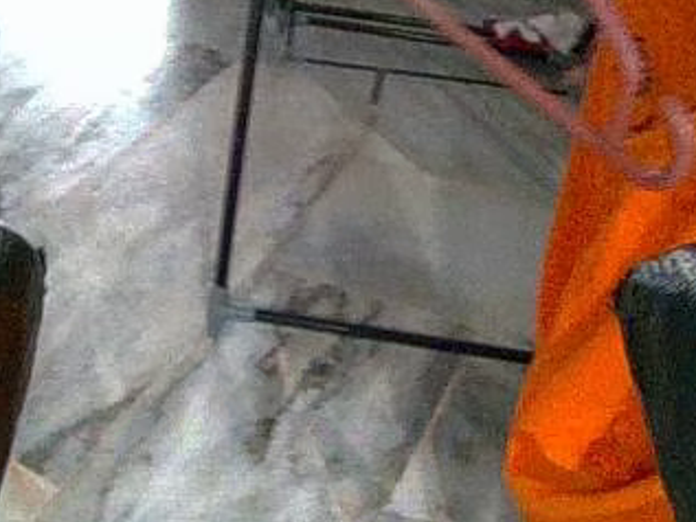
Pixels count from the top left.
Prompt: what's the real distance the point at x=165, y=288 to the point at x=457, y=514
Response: 460 mm

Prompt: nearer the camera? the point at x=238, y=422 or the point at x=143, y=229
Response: the point at x=238, y=422

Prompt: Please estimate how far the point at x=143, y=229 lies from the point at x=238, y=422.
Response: 343 mm

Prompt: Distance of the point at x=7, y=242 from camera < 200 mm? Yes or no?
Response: yes

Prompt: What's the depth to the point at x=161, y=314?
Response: 1123 mm

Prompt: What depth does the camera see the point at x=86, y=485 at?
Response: 936 mm

